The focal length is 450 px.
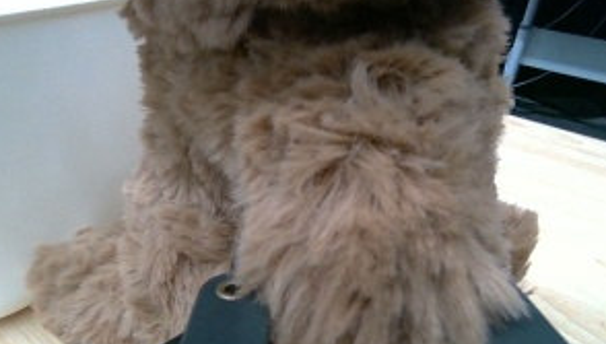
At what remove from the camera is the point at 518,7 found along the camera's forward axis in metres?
1.834

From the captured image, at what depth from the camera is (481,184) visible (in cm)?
7.5

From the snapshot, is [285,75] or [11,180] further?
[11,180]

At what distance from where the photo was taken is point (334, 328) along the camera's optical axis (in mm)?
64

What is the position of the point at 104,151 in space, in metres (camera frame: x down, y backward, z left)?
(-0.010, -0.214, 0.096)

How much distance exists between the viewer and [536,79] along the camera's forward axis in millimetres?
1954

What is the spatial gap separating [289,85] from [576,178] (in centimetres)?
36.7

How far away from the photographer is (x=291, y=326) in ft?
0.219

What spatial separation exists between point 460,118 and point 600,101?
7.143ft

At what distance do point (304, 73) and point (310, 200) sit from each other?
2.3 centimetres

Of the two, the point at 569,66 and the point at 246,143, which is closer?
the point at 246,143

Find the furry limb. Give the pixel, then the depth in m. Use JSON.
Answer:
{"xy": [378, 289], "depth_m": 0.064}

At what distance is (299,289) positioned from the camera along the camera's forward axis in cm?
6.7

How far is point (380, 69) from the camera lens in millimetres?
76

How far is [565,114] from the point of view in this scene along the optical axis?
6.421ft

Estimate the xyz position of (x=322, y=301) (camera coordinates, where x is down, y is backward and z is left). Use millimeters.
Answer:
(19, -66, -3)

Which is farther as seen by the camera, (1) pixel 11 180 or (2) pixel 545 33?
(2) pixel 545 33

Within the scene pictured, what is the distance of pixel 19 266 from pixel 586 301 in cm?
30.4
